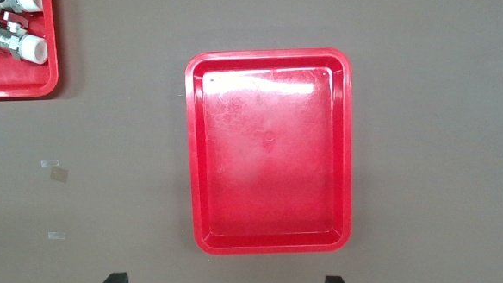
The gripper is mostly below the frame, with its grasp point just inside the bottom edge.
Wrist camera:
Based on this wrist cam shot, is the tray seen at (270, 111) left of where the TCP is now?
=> No
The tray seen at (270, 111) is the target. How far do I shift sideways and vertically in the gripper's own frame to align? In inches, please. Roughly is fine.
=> 2 inches to the right, 4 inches up
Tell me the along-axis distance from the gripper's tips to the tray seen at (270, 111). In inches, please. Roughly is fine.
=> 16 inches
